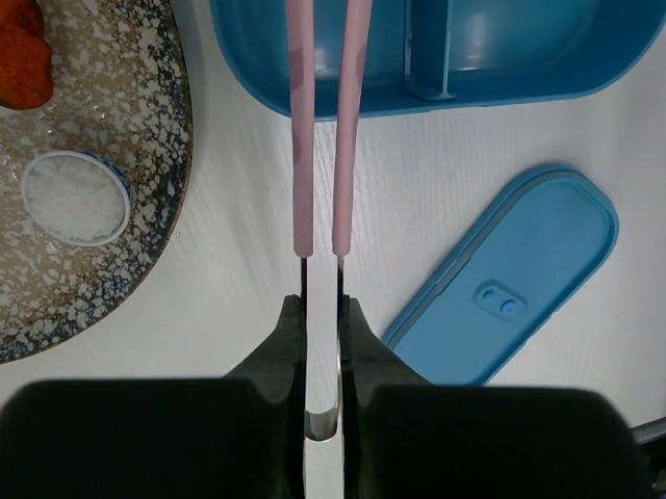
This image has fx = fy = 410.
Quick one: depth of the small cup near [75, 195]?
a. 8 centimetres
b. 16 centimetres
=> b.
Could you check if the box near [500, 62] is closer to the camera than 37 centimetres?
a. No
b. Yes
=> b.
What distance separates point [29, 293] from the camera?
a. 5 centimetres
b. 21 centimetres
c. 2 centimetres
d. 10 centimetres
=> b.
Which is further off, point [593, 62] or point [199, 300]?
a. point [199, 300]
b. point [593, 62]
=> a.
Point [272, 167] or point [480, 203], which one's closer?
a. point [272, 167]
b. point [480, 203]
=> a.
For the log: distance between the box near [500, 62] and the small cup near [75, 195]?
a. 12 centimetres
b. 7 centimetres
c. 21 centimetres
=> c.
